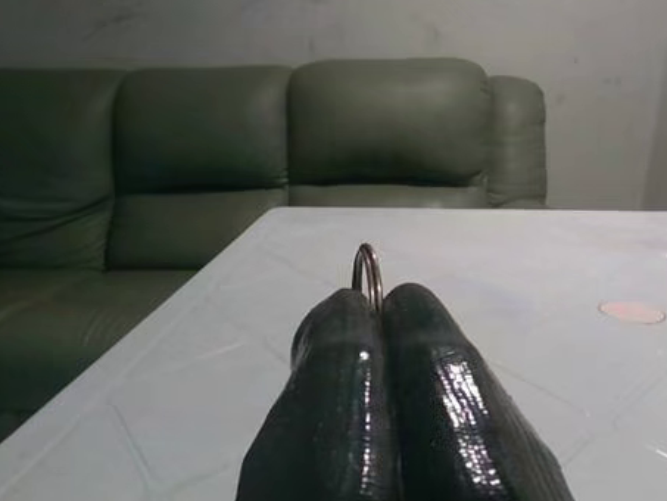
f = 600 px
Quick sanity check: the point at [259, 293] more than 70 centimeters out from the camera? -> No
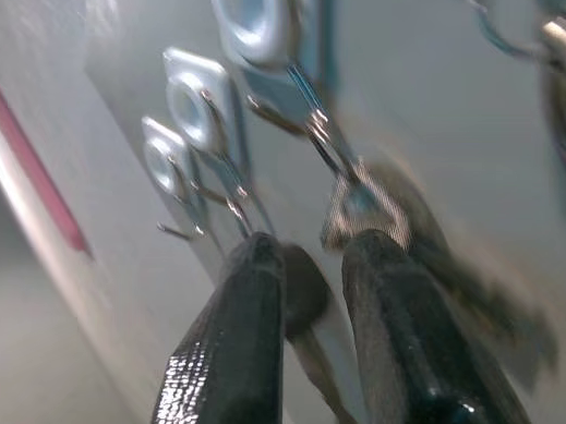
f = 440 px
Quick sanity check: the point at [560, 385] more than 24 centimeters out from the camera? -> No
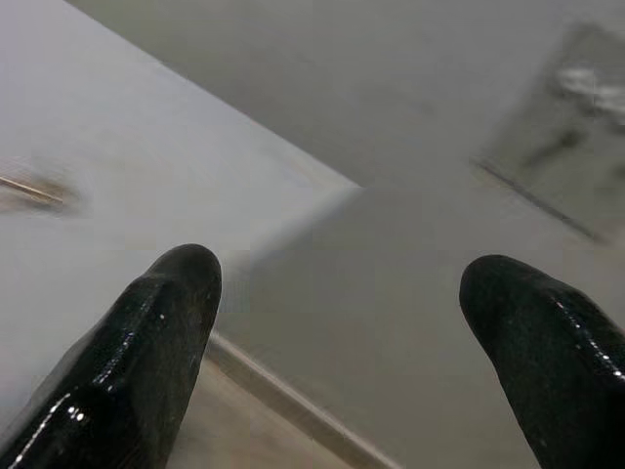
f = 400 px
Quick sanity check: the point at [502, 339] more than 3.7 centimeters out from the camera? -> Yes
